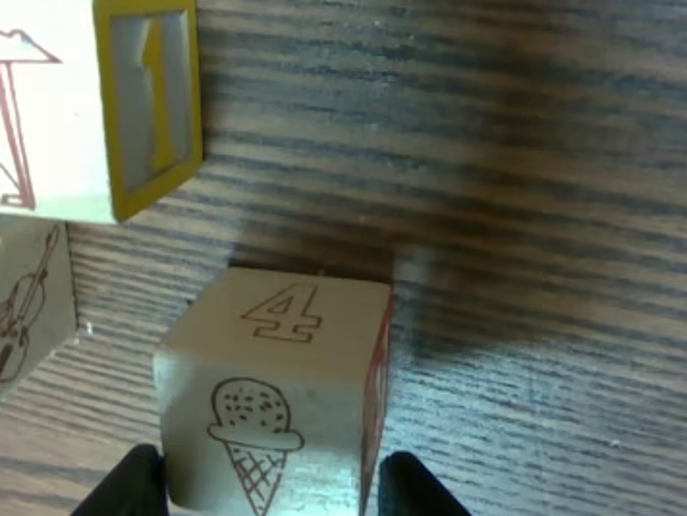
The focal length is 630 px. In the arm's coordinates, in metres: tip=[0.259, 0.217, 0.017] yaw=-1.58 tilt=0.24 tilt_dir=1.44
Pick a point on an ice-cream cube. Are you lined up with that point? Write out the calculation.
Ice-cream cube: pixel (265, 381)
Going straight down, the gripper lands at: (288, 482)
Gap right in the picture ≈ -0.002 m
Gap up in the picture ≈ 0.021 m
Picture right, in the arm's axes = (cos(yaw), sin(yaw)) = (cos(-1.58), sin(-1.58)) = (-0.009, -1.000)
Picture up, in the arm's axes = (-sin(yaw), cos(yaw)) = (1.000, -0.009)
Move = gap right * picture right + gap up * picture up = -0.002 * (-0.009, -1.000) + 0.021 * (1.000, -0.009) = (0.021, 0.002) m
Goal = tip + move = (0.259, 0.217) + (0.021, 0.002) = (0.280, 0.219) m
Distance to move = sqrt(0.021^2 + 0.002^2) = 0.021 m
Lined up (within 0.02 m)? 0.021 >= 0.02, so no
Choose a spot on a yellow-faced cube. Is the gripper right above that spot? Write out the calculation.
Yellow-faced cube: pixel (35, 91)
Going straight down, the gripper lands at: (288, 482)
Gap right in the picture ≈ -0.031 m
Gap up in the picture ≈ 0.058 m
Picture right, in the arm's axes = (cos(yaw), sin(yaw)) = (cos(-1.58), sin(-1.58)) = (-0.009, -1.000)
Picture up, in the arm's axes = (-sin(yaw), cos(yaw)) = (1.000, -0.009)
Move = gap right * picture right + gap up * picture up = -0.031 * (-0.009, -1.000) + 0.058 * (1.000, -0.009) = (0.058, 0.030) m
Goal = tip + move = (0.259, 0.217) + (0.058, 0.030) = (0.317, 0.247) m
Distance to move = sqrt(0.058^2 + 0.030^2) = 0.065 m
Lined up (within 0.02 m)? 0.065 >= 0.02, so no
